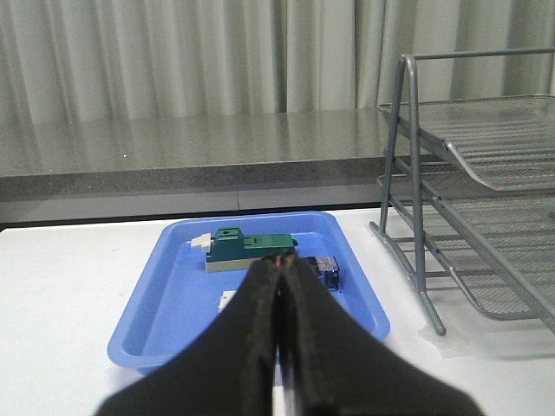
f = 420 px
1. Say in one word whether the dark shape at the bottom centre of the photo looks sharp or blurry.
Blurry
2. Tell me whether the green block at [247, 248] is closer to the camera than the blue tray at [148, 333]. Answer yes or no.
no
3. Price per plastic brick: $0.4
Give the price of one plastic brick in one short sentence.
One plastic brick costs $0.4.
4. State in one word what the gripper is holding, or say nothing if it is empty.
Nothing
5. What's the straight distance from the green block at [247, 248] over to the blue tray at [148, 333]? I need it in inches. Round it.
7
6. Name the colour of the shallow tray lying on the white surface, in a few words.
Bright blue
